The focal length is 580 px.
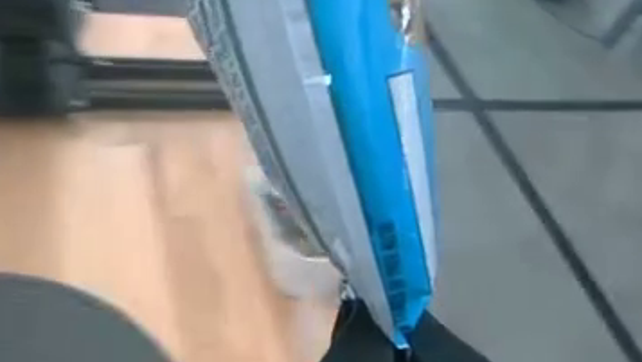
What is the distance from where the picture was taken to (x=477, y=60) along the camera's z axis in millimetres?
2680

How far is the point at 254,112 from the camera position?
92 millimetres

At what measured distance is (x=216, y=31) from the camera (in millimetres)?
94

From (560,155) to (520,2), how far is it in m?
1.20

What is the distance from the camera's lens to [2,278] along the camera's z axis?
52.8 centimetres

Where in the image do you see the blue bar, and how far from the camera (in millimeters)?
[356, 107], 84 millimeters

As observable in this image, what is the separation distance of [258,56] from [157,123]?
2.146 ft

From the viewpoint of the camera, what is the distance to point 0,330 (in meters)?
0.49

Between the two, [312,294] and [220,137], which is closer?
[312,294]

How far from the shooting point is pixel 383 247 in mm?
86

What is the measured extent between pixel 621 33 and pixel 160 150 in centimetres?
316.6

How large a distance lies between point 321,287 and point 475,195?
1.57 meters

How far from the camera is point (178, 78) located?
2.463 feet

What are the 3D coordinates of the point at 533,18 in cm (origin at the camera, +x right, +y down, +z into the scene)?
(112.6, -85.5, 312.6)

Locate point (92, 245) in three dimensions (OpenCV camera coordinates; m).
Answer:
(-0.228, 0.065, 0.576)

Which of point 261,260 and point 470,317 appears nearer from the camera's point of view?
point 261,260

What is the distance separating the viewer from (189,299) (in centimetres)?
56.6

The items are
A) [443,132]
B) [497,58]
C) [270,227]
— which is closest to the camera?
[270,227]
